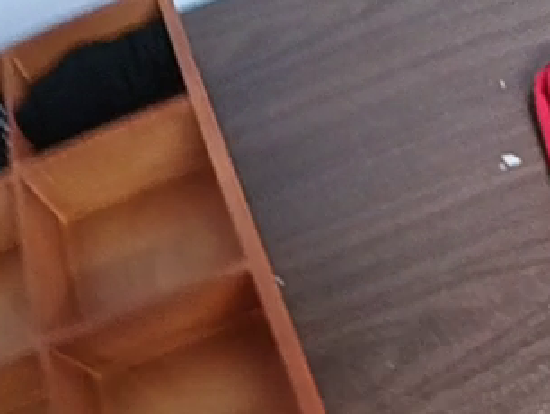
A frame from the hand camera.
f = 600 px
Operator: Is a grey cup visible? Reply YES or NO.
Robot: NO.
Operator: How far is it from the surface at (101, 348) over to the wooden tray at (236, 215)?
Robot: 7.6 cm.
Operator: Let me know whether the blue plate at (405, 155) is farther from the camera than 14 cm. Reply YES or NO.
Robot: Not in this picture.
